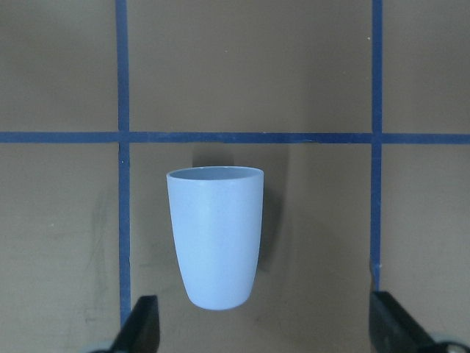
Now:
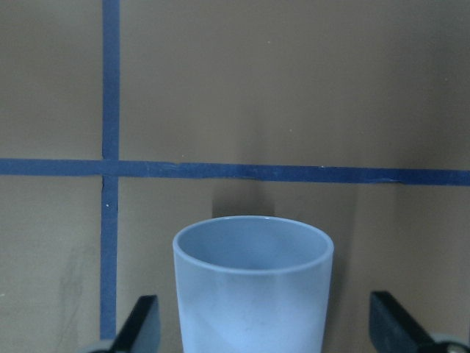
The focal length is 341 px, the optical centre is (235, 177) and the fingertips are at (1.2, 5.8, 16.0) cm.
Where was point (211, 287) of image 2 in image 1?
[189, 193]
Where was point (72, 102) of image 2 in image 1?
[97, 93]
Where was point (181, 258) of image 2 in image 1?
[171, 179]
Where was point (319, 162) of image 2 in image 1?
[262, 130]
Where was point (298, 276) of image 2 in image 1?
[240, 187]
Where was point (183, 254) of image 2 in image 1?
[172, 177]
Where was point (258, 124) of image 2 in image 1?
[221, 105]
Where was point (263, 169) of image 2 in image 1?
[225, 135]
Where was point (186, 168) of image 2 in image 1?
[174, 136]
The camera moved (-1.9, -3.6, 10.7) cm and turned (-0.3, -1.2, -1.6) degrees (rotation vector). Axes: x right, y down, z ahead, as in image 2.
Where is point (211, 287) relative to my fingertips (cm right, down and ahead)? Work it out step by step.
Match in image 1: (189, 193)
Lens distortion: small
Corrected for the turn = (189, 193) rotated by (0.3, 1.2, 1.6) degrees = (196, 190)
Shift in y = 190 - 287 = -97 px
Pixels from centre = 190 - 177 = 13 px
Depth = (focal length · move down - pixels from centre · move ahead) / shift = (341 · (-3.6) - 13 · 10.7) / (-97) = (-1227.6 - 139.1) / (-97) = -1366.7 / (-97) = 14.1 cm
Right of the camera = (x - centre x) · depth / focal length = (211 - 235) · 14.1 / 341 = -1.0 cm
Down from the camera = (y - centre y) · depth / focal length = (287 - 177) · 14.1 / 341 = 4.5 cm
Offset = (right, down, depth) - fingertips = (-1.0, 4.5, 14.1) - (1.2, 5.8, 16.0) = (-2.2, -1.3, -1.9) cm
Between the fingers? maybe
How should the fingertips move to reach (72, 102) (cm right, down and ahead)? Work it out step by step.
Match in image 1: (97, 93)
Lens distortion: small
Corrected for the turn = (97, 93) rotated by (0.3, 1.2, 1.6) degrees = (107, 88)
Shift in x = 107 - 72 = 35 px
Pixels from centre = 107 - 235 = -128 px
Depth = (focal length · move right - pixels from centre · move ahead) / shift = (341 · (-1.9) - (-128) · 10.7) / 35 = (-647.9 - (-1369.6)) / 35 = 721.7 / 35 = 20.6 cm
Right of the camera = (x - centre x) · depth / focal length = (72 - 235) · 20.6 / 341 = -9.8 cm
Down from the camera = (y - centre y) · depth / focal length = (102 - 177) · 20.6 / 341 = -4.5 cm
Offset = (right, down, depth) - fingertips = (-9.8, -4.5, 20.6) - (1.2, 5.8, 16.0) = (-11.0, -10.3, 4.6) cm
Between the fingers? no
